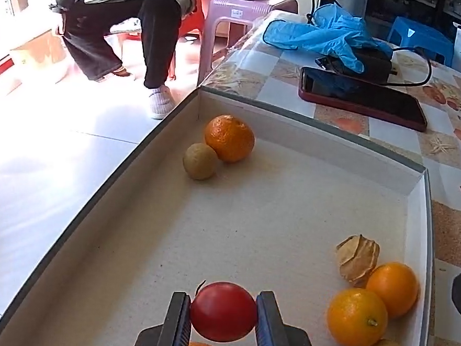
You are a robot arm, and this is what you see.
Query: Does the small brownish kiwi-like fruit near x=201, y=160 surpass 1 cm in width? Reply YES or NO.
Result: YES
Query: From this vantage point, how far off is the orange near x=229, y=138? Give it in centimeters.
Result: 22.7 cm
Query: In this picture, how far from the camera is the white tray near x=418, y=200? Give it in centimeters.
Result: 21.6 cm
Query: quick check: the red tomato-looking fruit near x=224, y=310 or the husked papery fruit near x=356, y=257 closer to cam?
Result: The red tomato-looking fruit
